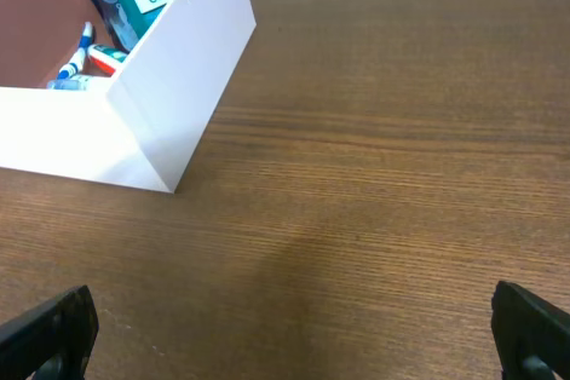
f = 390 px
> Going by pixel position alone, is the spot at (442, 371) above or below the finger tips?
below
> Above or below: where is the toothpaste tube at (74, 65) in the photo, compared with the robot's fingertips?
above
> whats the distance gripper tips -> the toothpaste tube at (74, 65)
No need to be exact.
32 cm
